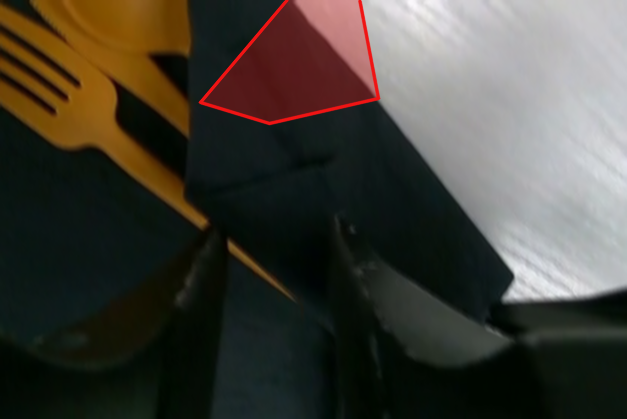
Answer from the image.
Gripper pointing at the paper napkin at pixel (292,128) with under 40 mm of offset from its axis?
yes

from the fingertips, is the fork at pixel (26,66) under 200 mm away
yes

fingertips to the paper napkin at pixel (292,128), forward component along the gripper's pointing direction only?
20 mm

